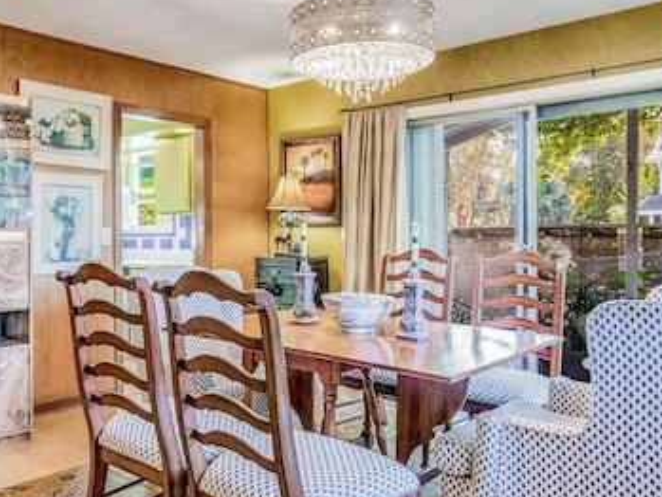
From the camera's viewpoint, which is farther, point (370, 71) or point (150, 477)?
point (370, 71)

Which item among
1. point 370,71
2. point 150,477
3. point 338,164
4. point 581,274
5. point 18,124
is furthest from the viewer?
point 338,164

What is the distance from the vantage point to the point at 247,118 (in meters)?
5.41

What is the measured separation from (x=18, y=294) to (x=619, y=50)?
3.66 meters

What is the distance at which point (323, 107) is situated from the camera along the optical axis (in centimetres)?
524

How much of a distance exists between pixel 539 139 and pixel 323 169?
1.64 metres

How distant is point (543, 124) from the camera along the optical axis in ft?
14.4

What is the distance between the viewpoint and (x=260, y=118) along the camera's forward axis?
554 cm

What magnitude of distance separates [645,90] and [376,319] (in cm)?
241

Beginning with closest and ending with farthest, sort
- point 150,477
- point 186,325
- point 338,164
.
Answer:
point 186,325 < point 150,477 < point 338,164

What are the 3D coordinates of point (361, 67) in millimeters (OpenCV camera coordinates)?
(121, -771, 2781)

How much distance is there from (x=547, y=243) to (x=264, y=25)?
2283 mm

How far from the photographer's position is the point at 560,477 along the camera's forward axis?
1861mm

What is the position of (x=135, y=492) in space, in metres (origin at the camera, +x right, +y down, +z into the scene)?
(-0.88, 1.10, 2.82)

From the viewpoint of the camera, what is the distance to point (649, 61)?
376 centimetres

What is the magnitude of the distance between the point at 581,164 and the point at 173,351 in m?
3.33

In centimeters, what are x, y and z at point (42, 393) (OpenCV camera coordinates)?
(-188, 95, 404)

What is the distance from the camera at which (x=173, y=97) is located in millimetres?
4778

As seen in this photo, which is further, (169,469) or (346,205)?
(346,205)

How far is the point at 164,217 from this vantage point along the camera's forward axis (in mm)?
6347

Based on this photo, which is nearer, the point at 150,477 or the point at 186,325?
the point at 186,325

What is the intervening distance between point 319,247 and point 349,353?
3.16m

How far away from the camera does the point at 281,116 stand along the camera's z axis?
550cm
